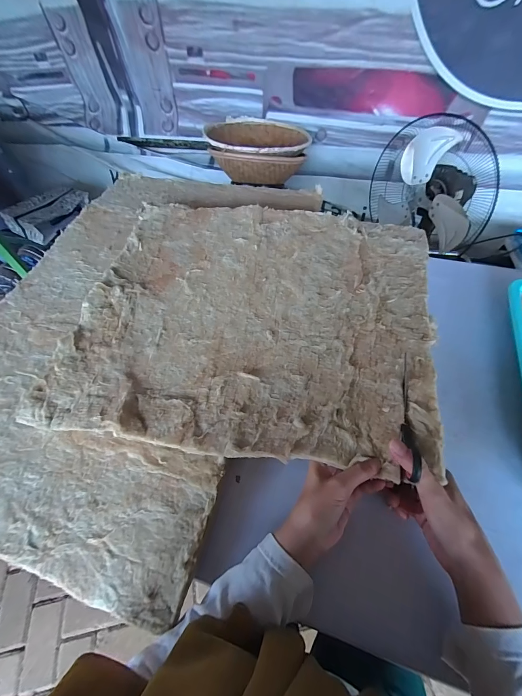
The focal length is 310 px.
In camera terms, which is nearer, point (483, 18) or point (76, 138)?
point (483, 18)

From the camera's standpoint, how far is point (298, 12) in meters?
1.069

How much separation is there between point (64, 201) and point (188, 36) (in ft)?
3.046

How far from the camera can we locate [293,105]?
1.280m

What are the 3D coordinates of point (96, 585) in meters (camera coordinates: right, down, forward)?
(-0.181, 0.262, 0.337)

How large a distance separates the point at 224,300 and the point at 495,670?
49.3 cm

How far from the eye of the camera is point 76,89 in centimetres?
152.8

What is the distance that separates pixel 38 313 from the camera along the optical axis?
584mm

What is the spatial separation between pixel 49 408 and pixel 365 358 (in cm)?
44.1

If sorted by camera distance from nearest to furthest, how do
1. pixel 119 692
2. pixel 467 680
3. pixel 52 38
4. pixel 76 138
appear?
pixel 119 692, pixel 467 680, pixel 52 38, pixel 76 138

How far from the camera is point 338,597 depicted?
338mm

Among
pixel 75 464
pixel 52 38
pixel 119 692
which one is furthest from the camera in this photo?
pixel 52 38

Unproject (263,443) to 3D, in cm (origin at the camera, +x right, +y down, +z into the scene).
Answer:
(0.3, 11.2, 35.8)

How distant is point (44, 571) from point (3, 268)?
221.7 cm

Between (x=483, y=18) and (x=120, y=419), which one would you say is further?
(x=483, y=18)

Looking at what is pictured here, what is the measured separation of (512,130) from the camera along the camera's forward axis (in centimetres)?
110.5

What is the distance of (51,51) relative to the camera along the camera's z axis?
1.431 m

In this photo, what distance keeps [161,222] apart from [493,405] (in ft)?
2.165

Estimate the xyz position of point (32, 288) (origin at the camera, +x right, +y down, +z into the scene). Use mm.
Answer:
(-465, -120, 619)

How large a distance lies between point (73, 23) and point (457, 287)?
6.267ft

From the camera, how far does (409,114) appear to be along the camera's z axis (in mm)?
1179

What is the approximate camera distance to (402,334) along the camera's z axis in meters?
0.425

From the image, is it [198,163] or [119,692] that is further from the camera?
[198,163]
